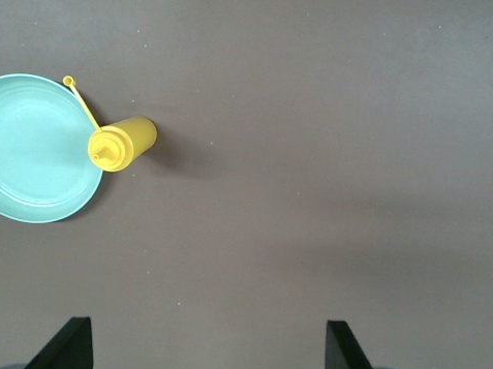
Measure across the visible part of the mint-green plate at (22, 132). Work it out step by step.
Real span ≈ 19.8 cm
Edges: (10, 74), (39, 222)
Apparent span = √((39 - 10)² + (222 - 74)²) = 151 px
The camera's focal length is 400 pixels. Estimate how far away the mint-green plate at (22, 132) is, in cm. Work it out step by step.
Distance from the camera = focal length × real span / apparent span = 400 × 19.8 / 151 = 52.5 cm
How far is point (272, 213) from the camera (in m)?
0.57
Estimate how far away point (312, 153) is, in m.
0.55
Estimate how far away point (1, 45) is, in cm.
51.7
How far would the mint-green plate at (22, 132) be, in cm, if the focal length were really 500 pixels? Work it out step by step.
Distance from the camera = focal length × real span / apparent span = 500 × 19.8 / 151 = 65.6 cm
